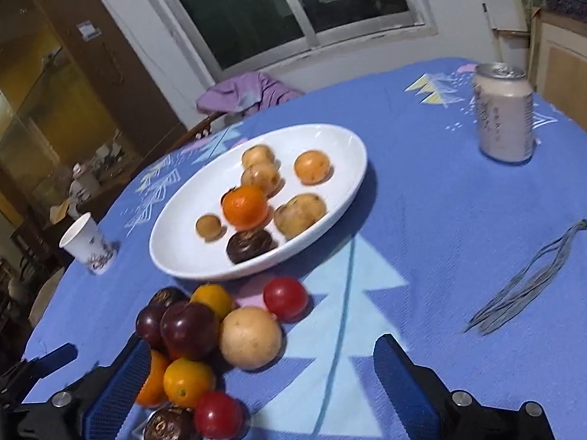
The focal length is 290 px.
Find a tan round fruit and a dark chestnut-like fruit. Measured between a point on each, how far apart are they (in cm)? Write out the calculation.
Tan round fruit: pixel (250, 333), depth ≈ 18.5 cm
Dark chestnut-like fruit: pixel (171, 435), depth ≈ 16.1 cm
Gap across the image ≈ 8.8 cm
Depth gap = 18.5 − 16.1 = 2.4 cm
Total distance = √(gap across the image² + depth gap²) = √(8.8² + 2.4²) = 9.1 cm
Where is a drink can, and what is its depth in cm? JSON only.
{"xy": [497, 128], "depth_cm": 18.3}
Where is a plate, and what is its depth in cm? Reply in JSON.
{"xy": [181, 254], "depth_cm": 31.1}
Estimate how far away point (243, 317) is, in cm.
19.3
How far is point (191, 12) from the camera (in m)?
1.08
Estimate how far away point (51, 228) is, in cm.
145.3
